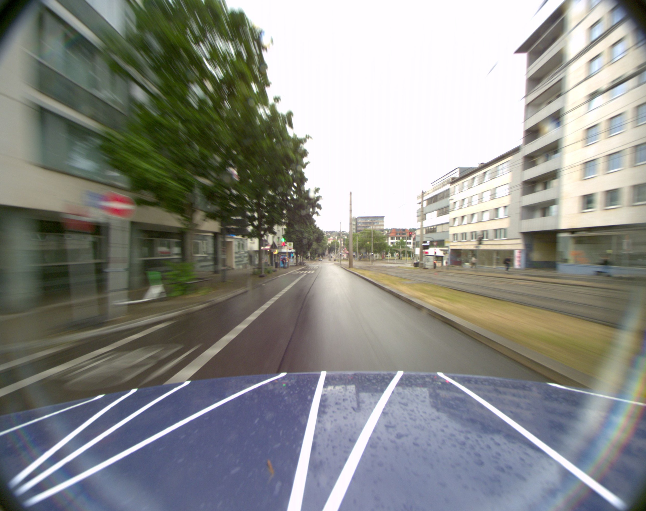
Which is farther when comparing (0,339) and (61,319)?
(61,319)

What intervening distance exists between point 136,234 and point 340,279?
1129 cm

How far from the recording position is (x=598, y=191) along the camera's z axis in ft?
59.7

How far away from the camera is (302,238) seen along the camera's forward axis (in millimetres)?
40695

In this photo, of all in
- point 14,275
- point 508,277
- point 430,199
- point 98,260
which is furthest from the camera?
point 430,199

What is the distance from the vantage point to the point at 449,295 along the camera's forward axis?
833 cm

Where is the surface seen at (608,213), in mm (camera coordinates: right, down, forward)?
(21935, -3435, 17489)

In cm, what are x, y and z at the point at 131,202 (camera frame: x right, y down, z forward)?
(-670, -192, 788)

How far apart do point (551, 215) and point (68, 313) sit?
126 feet

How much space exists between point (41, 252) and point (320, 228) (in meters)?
45.9

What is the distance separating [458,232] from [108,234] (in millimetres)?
43416

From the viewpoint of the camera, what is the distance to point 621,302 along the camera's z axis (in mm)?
2495

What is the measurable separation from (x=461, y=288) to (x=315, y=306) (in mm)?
7221

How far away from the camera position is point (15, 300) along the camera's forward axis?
245 inches

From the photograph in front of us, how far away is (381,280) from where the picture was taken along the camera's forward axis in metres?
13.7

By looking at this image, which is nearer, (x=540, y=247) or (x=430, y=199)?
(x=540, y=247)

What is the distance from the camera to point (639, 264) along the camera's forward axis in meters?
2.44

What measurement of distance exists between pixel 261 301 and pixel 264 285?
4.73 meters

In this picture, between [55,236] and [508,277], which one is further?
[508,277]

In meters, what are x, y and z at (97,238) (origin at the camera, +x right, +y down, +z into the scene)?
(-10.97, -0.94, 10.95)

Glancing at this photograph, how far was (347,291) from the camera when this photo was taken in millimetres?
10587

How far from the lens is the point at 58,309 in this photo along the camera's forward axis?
7.22 metres

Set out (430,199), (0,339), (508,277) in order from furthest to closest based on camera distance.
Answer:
(430,199) > (508,277) > (0,339)
